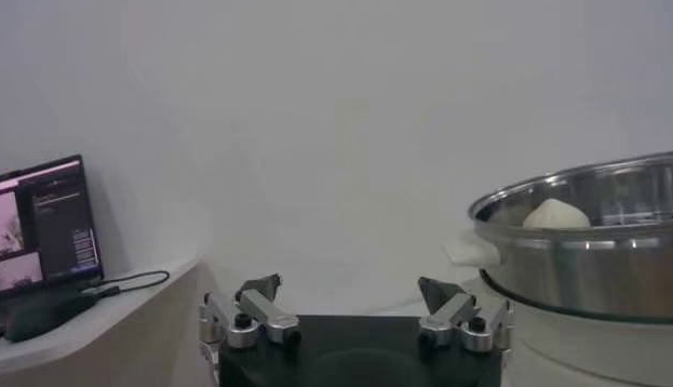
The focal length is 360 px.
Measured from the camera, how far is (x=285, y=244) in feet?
2.346

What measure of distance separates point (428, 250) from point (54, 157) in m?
0.788

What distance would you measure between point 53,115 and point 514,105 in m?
0.917

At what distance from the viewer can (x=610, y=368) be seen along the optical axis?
28.3 cm

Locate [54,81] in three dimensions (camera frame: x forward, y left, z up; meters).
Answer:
(0.717, 0.574, 0.228)

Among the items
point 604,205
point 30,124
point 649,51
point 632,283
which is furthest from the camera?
point 30,124

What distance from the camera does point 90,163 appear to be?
723 millimetres

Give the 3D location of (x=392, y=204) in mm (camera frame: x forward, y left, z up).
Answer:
(697, -110, -22)

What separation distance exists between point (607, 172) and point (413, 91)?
1.127 feet

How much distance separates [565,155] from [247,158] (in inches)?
23.99

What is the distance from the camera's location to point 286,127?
69.4 centimetres

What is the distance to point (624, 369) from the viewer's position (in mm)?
276

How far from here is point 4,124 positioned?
28.72 inches

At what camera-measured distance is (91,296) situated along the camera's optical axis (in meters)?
0.529

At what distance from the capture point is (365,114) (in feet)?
2.242

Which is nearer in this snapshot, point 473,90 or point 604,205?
point 604,205

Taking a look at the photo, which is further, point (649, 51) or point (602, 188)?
point (649, 51)

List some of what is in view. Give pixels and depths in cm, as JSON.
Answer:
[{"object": "steamer", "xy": [594, 255], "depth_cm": 26.2}]
